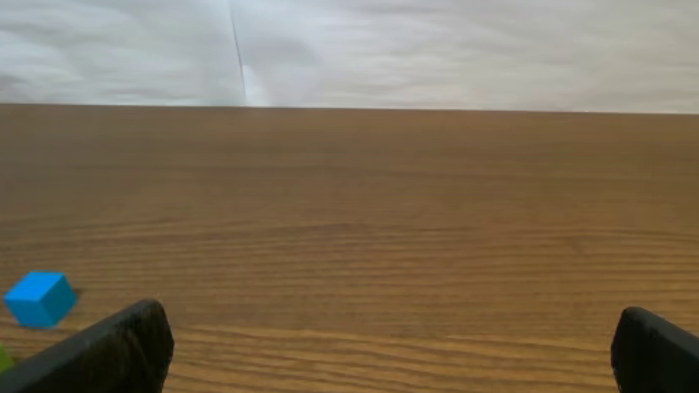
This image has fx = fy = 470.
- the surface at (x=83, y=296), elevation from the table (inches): 0.0
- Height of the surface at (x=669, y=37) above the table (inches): 4.0
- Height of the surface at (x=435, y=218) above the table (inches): 0.0
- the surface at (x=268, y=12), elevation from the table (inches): 5.0
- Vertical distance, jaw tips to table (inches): 6.9
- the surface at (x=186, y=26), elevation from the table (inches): 4.3
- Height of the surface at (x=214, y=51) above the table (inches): 3.0
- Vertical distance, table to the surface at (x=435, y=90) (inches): 1.1
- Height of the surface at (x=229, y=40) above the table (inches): 3.6
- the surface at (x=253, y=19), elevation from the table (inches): 4.6
